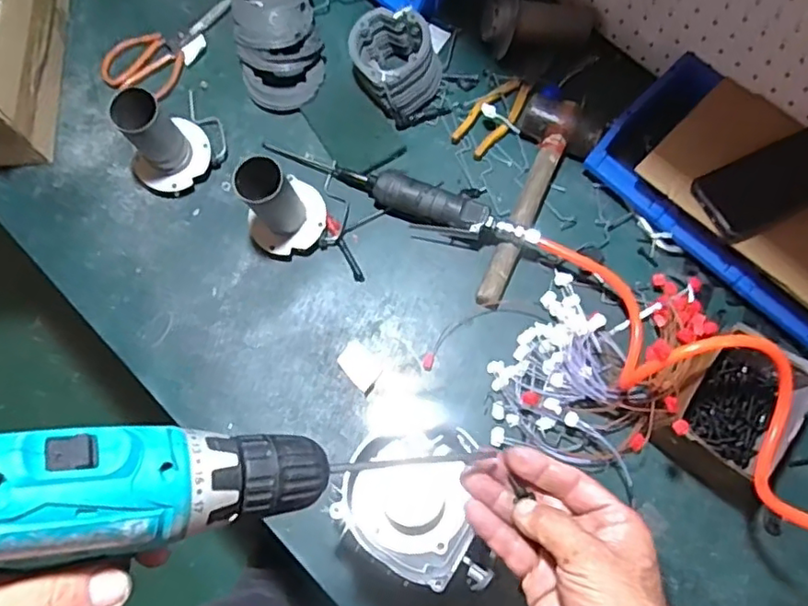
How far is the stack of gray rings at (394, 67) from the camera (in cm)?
78.2
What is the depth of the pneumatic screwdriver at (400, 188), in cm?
74.6
